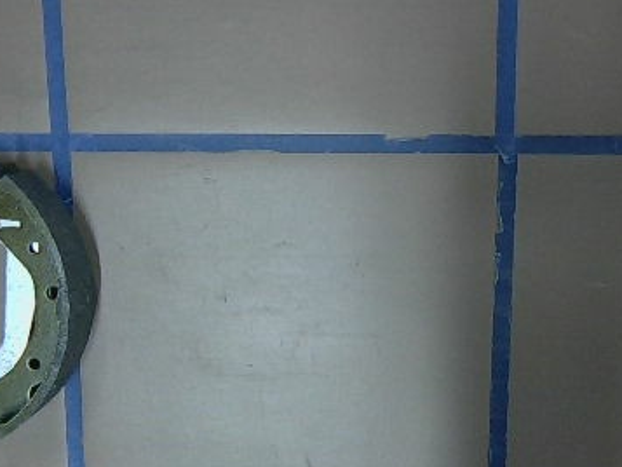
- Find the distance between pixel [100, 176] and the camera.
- Approx. 44.7 cm.
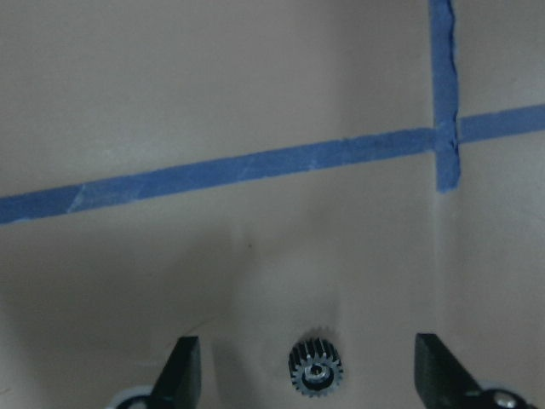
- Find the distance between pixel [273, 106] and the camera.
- Approx. 14.2 cm.
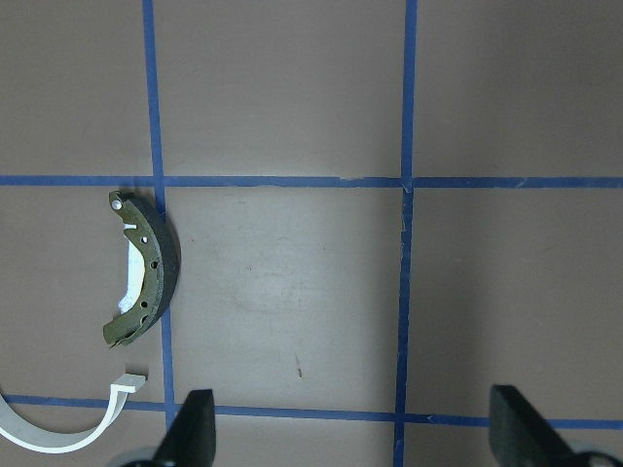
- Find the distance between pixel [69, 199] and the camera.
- Approx. 45.2 cm.
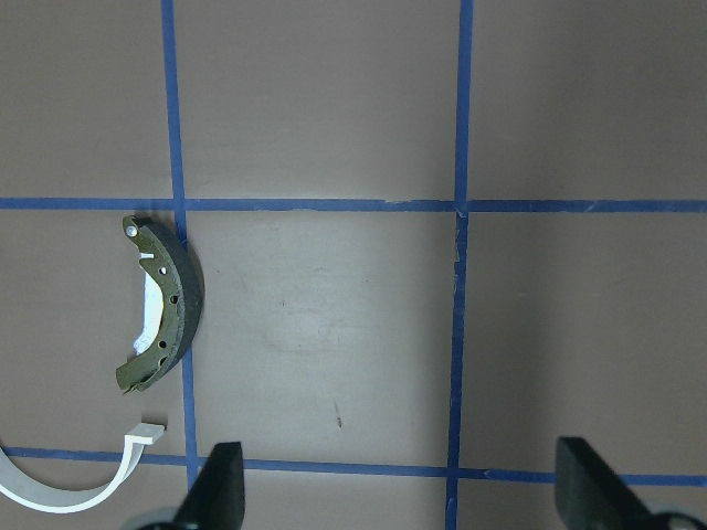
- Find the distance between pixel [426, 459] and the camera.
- Approx. 46.1 cm.
